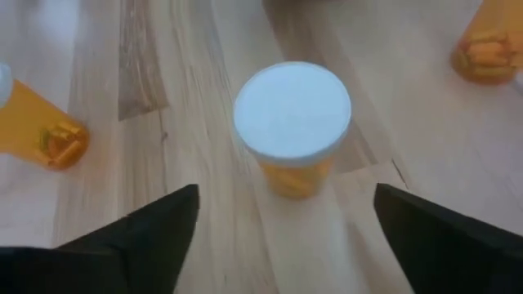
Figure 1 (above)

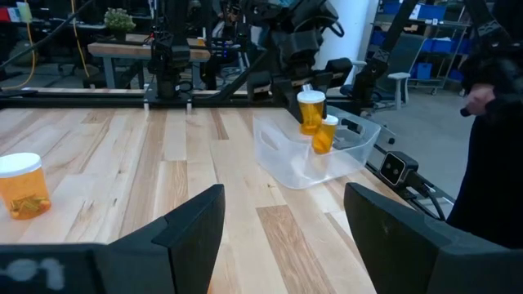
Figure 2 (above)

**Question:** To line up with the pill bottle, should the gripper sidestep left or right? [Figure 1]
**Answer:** Left

